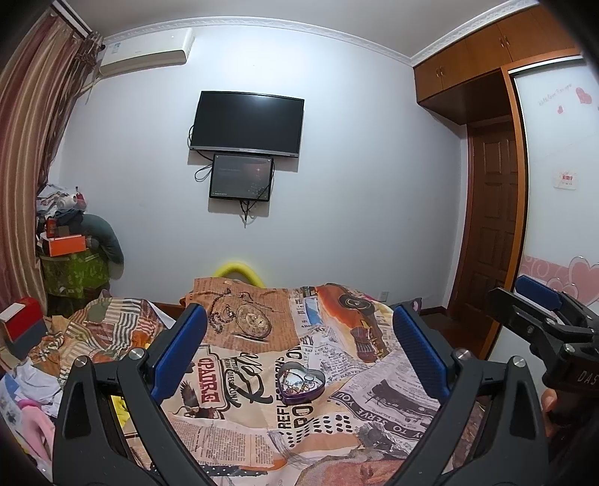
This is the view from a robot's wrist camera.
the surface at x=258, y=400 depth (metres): 0.4
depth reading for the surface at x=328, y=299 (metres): 0.9
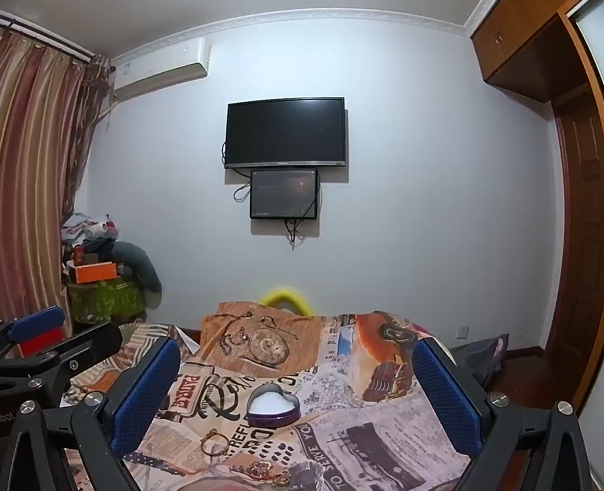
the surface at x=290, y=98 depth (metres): 1.5
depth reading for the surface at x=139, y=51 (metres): 1.6
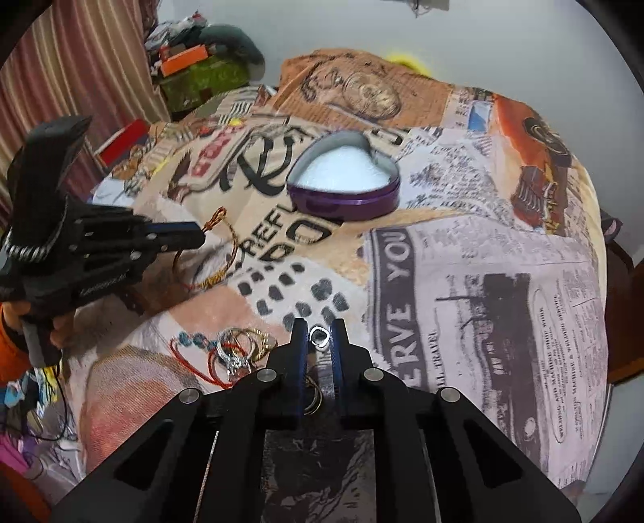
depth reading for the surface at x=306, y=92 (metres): 0.4
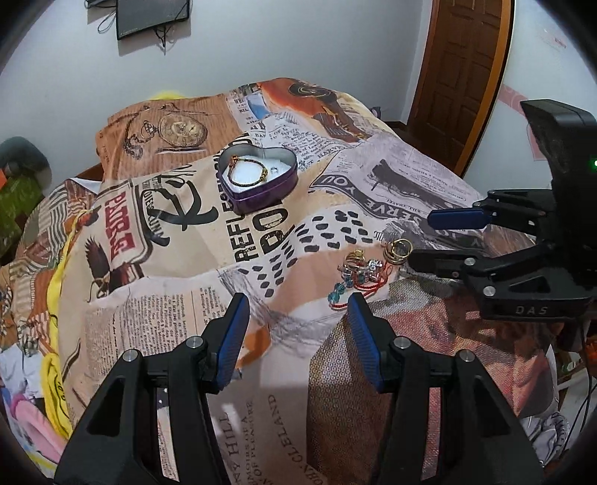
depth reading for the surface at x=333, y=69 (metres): 1.3
